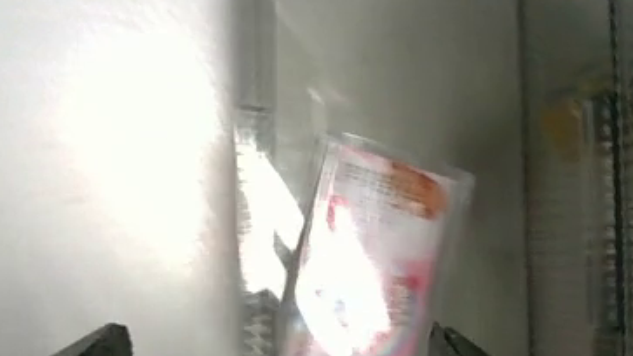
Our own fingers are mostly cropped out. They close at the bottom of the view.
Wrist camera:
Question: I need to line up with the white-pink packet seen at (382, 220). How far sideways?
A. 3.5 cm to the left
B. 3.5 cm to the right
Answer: B.

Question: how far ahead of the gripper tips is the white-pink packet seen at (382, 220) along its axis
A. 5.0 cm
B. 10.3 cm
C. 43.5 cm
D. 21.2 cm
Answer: B.

